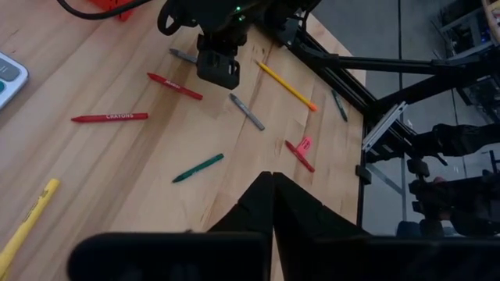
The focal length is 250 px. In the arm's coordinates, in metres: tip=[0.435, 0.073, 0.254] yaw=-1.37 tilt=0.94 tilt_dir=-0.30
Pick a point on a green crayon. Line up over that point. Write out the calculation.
Green crayon: at (197, 167)
Where the gripper would land: (142, 234)
Gap right in the image ≈ 0.058 m
Gap up in the image ≈ 0.095 m
Image right, in the arm's axes = (cos(yaw), sin(yaw)) = (cos(-1.37), sin(-1.37)) = (0.199, -0.980)
Image up, in the arm's axes = (-sin(yaw), cos(yaw)) = (0.980, 0.199)
Move = gap right · image right + gap up · image up = 0.058 · (0.199, -0.980) + 0.095 · (0.980, 0.199) = (0.105, -0.038) m
Goal = tip + move = (0.435, 0.073) + (0.105, -0.038) = (0.540, 0.035) m
Length of the move = √(0.105² + (-0.038)²) = 0.112 m
Already lined up (within 0.02 m)? 0.112 ≥ 0.02, so no
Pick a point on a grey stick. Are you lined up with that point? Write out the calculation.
Grey stick: at (246, 111)
Where the gripper would land: (142, 234)
Gap right in the image ≈ 0.136 m
Gap up in the image ≈ 0.214 m
Image right, in the arm's axes = (cos(yaw), sin(yaw)) = (cos(-1.37), sin(-1.37)) = (0.199, -0.980)
Image up, in the arm's axes = (-sin(yaw), cos(yaw)) = (0.980, 0.199)
Move = gap right · image right + gap up · image up = 0.136 · (0.199, -0.980) + 0.214 · (0.980, 0.199) = (0.237, -0.091) m
Goal = tip + move = (0.435, 0.073) + (0.237, -0.091) = (0.672, -0.018) m
Length of the move = √(0.237² + (-0.091)²) = 0.254 m
Lined up (within 0.02 m)? 0.254 ≥ 0.02, so no
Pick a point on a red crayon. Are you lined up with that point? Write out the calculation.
Red crayon: at (110, 117)
Where the gripper would land: (142, 234)
Gap right in the image ≈ -0.066 m
Gap up in the image ≈ 0.136 m
Image right, in the arm's axes = (cos(yaw), sin(yaw)) = (cos(-1.37), sin(-1.37)) = (0.199, -0.980)
Image up, in the arm's axes = (-sin(yaw), cos(yaw)) = (0.980, 0.199)
Move = gap right · image right + gap up · image up = -0.066 · (0.199, -0.980) + 0.136 · (0.980, 0.199) = (0.120, 0.092) m
Goal = tip + move = (0.435, 0.073) + (0.120, 0.092) = (0.555, 0.165) m
Length of the move = √(0.120² + 0.092²) = 0.151 m
Lined up (within 0.02 m)? 0.151 ≥ 0.02, so no
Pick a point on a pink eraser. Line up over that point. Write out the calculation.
Pink eraser: at (305, 144)
Where the gripper would land: (142, 234)
Gap right in the image ≈ 0.284 m
Gap up in the image ≈ 0.188 m
Image right, in the arm's axes = (cos(yaw), sin(yaw)) = (cos(-1.37), sin(-1.37)) = (0.199, -0.980)
Image up, in the arm's axes = (-sin(yaw), cos(yaw)) = (0.980, 0.199)
Move = gap right · image right + gap up · image up = 0.284 · (0.199, -0.980) + 0.188 · (0.980, 0.199) = (0.241, -0.241) m
Goal = tip + move = (0.435, 0.073) + (0.241, -0.241) = (0.676, -0.168) m
Length of the move = √(0.241² + (-0.241)²) = 0.341 m
Already lined up (within 0.02 m)? 0.341 ≥ 0.02, so no
